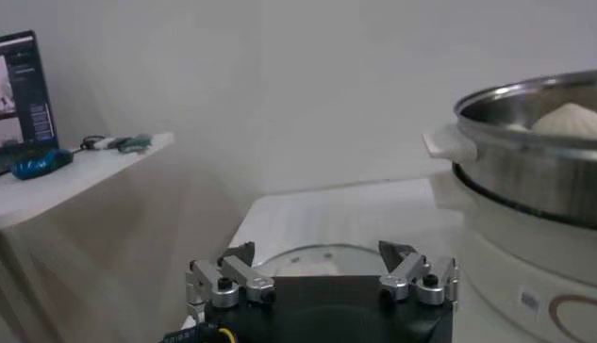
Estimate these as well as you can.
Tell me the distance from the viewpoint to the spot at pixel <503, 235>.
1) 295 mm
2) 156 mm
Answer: 1)
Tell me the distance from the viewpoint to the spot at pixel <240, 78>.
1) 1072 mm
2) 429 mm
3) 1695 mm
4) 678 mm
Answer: 4)
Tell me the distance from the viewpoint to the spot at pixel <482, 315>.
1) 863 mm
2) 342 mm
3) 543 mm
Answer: 2)
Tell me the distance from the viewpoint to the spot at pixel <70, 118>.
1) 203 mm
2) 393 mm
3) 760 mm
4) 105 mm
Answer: 3)
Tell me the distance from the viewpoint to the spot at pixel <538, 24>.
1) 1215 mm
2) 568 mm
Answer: 2)
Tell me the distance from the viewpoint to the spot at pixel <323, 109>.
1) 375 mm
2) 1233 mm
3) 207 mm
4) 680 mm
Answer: 4)
